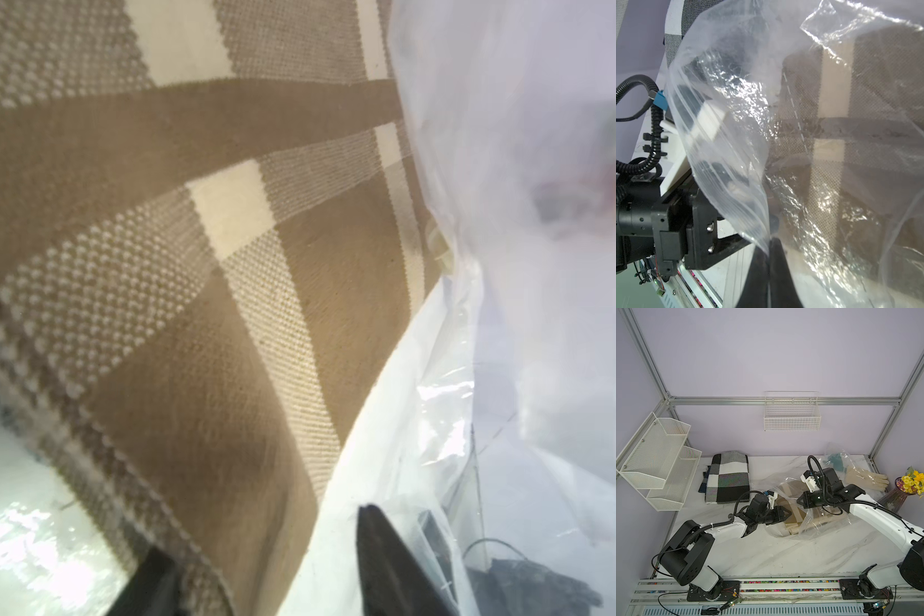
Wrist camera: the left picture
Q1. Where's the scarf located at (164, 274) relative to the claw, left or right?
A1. Left!

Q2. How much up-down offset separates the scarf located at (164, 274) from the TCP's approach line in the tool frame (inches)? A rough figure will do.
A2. Moving 2 inches up aligns it.

